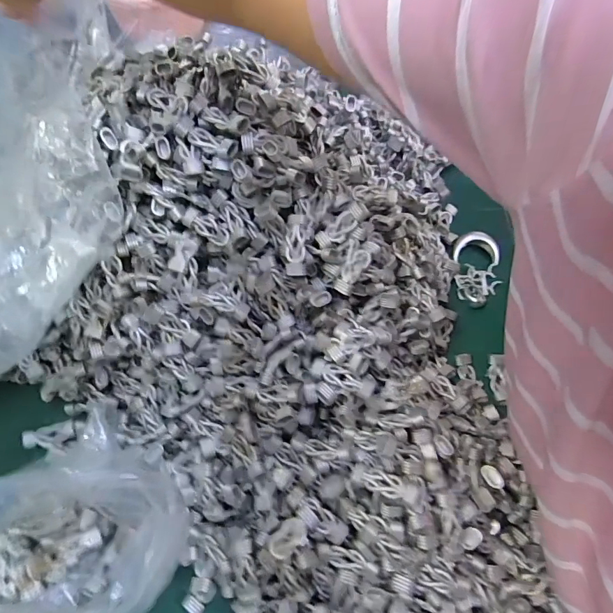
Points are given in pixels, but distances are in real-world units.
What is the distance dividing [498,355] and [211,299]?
26.1 cm

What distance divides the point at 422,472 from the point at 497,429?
0.320 ft

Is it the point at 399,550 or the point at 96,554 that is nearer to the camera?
the point at 399,550

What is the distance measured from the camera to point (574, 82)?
0.142 m

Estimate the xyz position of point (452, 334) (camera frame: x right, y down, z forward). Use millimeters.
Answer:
(141, 27, 391)

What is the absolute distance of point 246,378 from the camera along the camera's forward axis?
326 millimetres

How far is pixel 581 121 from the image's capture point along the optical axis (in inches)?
5.77

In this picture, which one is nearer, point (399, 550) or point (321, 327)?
point (399, 550)

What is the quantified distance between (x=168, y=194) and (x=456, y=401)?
279 mm

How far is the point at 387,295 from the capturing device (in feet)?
1.017

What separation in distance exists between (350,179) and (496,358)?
209 millimetres

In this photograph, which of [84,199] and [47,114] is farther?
[47,114]

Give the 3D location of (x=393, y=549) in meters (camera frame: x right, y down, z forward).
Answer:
(0.056, 0.158, 0.263)

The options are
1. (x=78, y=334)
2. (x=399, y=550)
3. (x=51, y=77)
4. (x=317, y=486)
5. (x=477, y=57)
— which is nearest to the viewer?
(x=477, y=57)

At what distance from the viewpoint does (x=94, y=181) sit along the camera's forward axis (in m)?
0.306

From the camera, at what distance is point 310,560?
0.267 metres

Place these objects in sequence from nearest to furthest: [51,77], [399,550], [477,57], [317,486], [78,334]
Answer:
1. [477,57]
2. [399,550]
3. [317,486]
4. [78,334]
5. [51,77]

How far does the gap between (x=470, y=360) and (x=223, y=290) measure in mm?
232

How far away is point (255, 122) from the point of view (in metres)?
0.318

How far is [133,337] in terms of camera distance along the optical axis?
1.050 feet

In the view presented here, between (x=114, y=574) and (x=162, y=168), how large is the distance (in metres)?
0.297

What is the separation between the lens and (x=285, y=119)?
31.6cm

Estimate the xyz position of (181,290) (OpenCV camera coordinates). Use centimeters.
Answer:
(-9.9, -1.3, 32.1)
